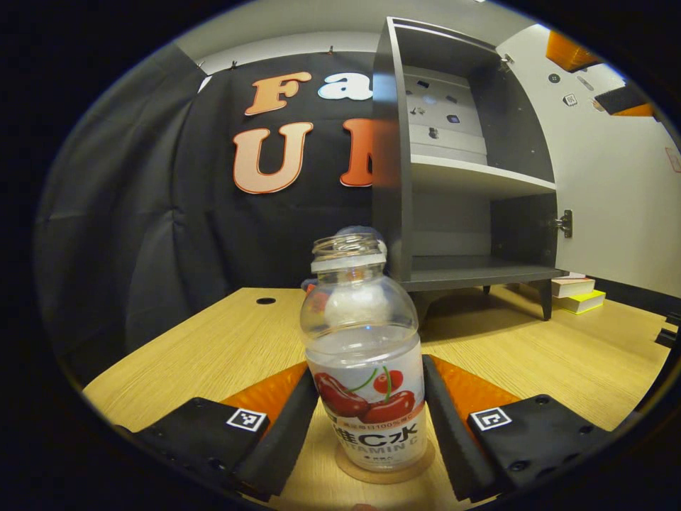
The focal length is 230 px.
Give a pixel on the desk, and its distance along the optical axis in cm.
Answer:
(215, 348), 35.0 cm

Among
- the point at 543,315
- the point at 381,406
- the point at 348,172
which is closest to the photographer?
the point at 381,406

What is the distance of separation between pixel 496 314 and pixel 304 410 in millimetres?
517

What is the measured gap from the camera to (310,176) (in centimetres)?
73.2

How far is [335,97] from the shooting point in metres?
0.71

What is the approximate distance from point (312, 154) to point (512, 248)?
71.5 centimetres

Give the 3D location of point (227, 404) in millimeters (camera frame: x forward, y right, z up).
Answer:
(79, -60, -82)

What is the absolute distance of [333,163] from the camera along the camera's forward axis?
0.72 metres

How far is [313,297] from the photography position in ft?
0.40

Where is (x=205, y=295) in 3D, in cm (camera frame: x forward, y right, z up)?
(80.1, -56.0, -18.1)

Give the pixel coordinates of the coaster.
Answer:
(384, 471)

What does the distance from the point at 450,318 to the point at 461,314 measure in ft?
0.11

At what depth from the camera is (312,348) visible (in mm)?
113

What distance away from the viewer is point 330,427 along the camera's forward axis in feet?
0.59

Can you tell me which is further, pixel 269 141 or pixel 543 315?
pixel 269 141

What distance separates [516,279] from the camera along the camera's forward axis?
0.31 metres

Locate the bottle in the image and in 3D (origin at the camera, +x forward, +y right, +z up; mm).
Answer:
(365, 369), at (94, 10, -61)

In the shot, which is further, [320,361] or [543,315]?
[543,315]

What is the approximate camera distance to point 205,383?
24.2 cm

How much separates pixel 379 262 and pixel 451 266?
357mm
